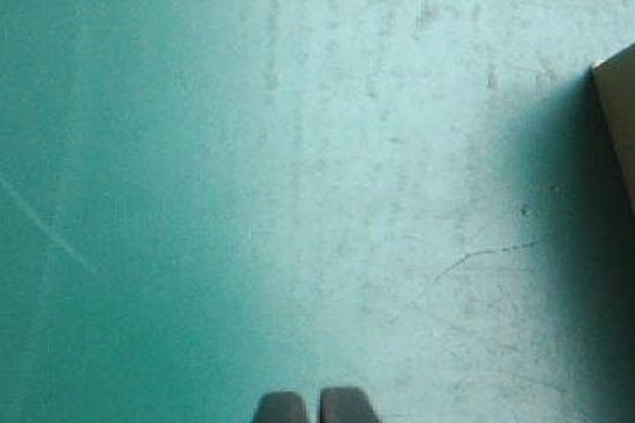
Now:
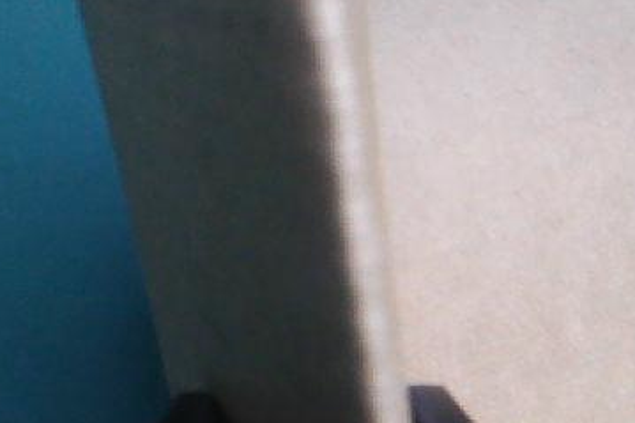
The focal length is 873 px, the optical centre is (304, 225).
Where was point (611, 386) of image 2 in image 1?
out of view
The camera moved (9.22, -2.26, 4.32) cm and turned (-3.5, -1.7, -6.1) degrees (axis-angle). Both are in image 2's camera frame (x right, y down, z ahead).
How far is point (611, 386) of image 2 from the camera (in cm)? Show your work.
In image 1: out of view, so can't triangulate
Depth by eye ~ 17.9 cm
